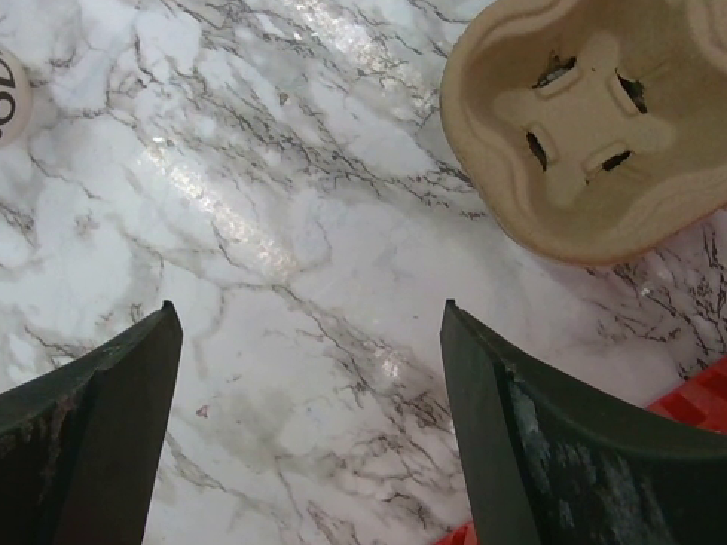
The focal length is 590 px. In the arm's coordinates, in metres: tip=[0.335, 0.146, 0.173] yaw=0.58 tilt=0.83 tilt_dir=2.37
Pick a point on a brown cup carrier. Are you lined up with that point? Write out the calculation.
Brown cup carrier: pixel (611, 112)
Where the gripper would land if lowered vertically: (391, 265)
Gap right in the picture ≈ 0.099 m
Gap up in the picture ≈ 0.069 m
Picture right, in the arm's axes = (cos(yaw), sin(yaw)) = (cos(0.58), sin(0.58)) = (0.836, 0.548)
Picture up, in the arm's axes = (-sin(yaw), cos(yaw)) = (-0.548, 0.836)
Move = gap right × picture right + gap up × picture up = 0.099 × (0.836, 0.548) + 0.069 × (-0.548, 0.836) = (0.045, 0.112) m
Target = tip + move = (0.335, 0.146) + (0.045, 0.112) = (0.380, 0.258) m
Distance to move = √(0.045² + 0.112²) = 0.121 m
Lined up (within 0.02 m)? 0.121 ≥ 0.02, so no
